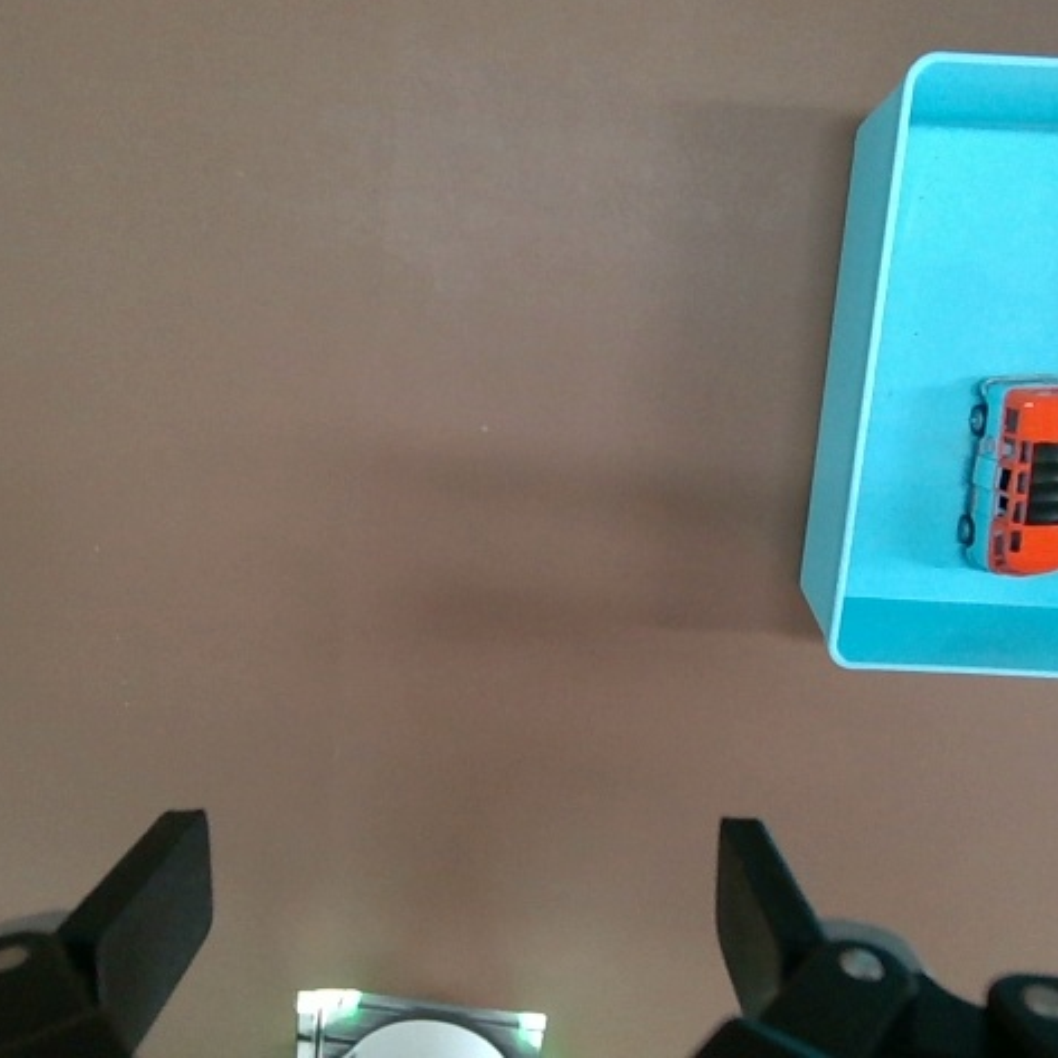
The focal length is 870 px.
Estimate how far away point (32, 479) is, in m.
0.587
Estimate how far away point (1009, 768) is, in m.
0.615
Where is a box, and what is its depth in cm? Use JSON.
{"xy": [837, 432], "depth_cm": 50.9}
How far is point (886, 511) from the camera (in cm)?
57.1
